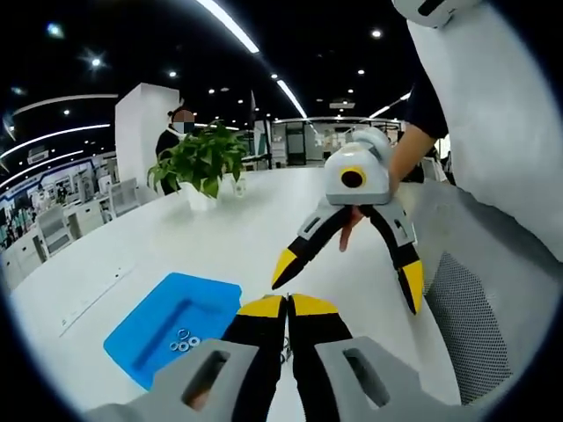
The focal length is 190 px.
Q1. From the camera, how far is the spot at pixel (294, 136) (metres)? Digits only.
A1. 5.297

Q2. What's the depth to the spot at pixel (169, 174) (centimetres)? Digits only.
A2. 56.3

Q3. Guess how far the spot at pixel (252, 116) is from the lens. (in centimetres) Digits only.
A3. 185.0

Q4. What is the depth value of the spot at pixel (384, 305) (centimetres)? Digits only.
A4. 20.8

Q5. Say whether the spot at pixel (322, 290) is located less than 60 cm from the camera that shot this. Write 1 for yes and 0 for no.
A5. 1

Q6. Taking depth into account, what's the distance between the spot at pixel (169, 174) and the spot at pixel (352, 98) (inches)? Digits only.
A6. 223.2

